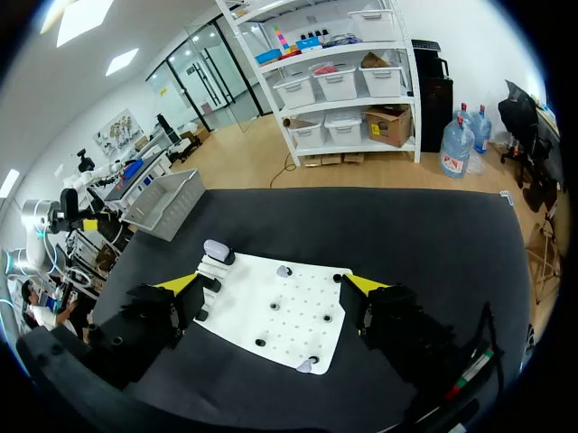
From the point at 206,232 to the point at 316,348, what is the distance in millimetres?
364

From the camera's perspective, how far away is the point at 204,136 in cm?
366.9

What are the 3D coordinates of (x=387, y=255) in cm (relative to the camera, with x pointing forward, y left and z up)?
(24.9, -16.6, -6.9)

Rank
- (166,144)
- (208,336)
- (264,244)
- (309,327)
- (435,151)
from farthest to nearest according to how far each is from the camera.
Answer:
(166,144)
(435,151)
(264,244)
(208,336)
(309,327)

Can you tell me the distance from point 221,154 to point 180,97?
2299mm

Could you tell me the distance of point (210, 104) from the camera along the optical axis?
347.9 centimetres

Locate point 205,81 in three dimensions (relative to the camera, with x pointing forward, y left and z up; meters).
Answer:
(3.083, 1.492, 2.660)

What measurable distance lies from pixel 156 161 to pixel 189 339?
1.725m

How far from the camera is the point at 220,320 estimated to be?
10.59 inches

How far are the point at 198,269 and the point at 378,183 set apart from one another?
1377mm

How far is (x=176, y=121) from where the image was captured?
3.892m

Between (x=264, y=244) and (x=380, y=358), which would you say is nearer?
(x=380, y=358)

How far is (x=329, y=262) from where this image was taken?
283 millimetres

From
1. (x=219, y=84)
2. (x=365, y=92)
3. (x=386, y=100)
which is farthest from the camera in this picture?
(x=219, y=84)

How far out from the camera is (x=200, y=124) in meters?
3.794

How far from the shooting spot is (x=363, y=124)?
4.795ft

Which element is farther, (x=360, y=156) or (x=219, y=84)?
(x=219, y=84)

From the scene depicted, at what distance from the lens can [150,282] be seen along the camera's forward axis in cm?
40.0

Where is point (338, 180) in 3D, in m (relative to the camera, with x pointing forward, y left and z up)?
(1.499, -0.493, 0.240)

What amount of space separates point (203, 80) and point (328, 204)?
413.3 centimetres

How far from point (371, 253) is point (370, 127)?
4.716ft

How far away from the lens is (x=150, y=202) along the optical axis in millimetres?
681

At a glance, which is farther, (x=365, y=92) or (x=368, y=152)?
(x=368, y=152)
